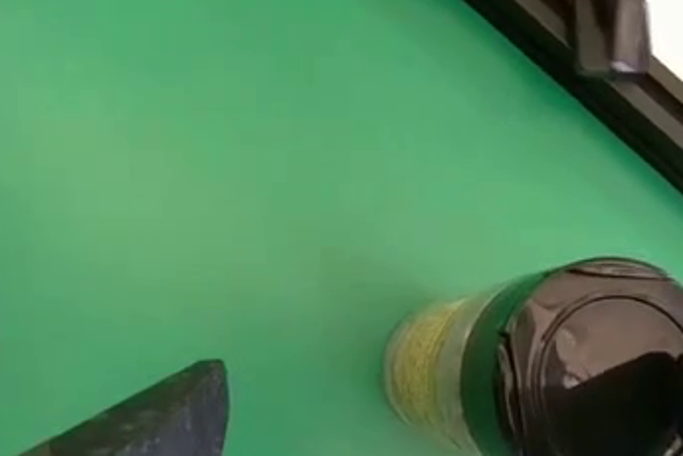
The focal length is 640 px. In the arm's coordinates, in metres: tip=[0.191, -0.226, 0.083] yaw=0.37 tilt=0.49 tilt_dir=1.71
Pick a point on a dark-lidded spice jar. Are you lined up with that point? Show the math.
Dark-lidded spice jar: pixel (503, 355)
Where the gripper would land: (394, 382)
Error right in the picture ≈ 0.011 m
Error up in the picture ≈ 0.006 m
Picture right, in the arm's axes = (cos(yaw), sin(yaw)) = (cos(0.37), sin(0.37)) = (0.932, 0.362)
Picture up, in the arm's axes = (-sin(yaw), cos(yaw)) = (-0.362, 0.932)
Move = error right × picture right + error up × picture up = 0.011 × (0.932, 0.362) + 0.006 × (-0.362, 0.932) = (0.008, 0.010) m
New position = tip + move = (0.191, -0.226) + (0.008, 0.010) = (0.199, -0.216) m
Length of the move = √(0.008² + 0.010²) = 0.013 m
Lined up (within 0.02 m)? 0.013 < 0.02, so yes
